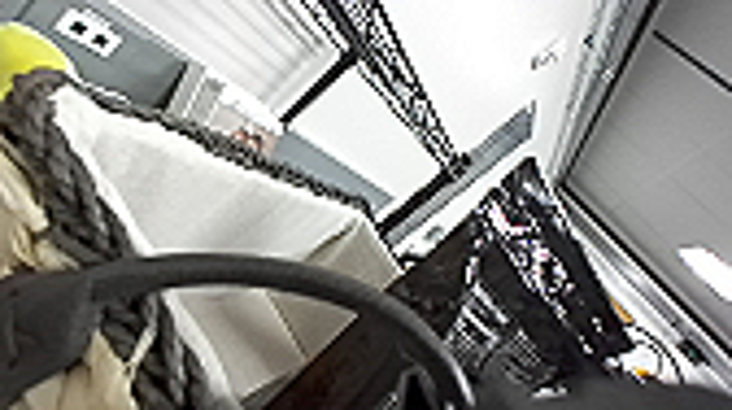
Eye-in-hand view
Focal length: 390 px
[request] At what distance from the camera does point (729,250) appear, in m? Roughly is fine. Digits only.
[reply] 2.4
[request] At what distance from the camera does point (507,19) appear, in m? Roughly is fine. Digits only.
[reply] 1.1
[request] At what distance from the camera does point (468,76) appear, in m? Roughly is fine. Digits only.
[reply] 1.2
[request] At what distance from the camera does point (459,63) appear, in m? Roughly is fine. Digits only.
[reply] 1.1
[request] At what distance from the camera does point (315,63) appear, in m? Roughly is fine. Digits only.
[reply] 0.8
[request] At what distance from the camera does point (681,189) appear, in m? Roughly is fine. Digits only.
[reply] 2.3
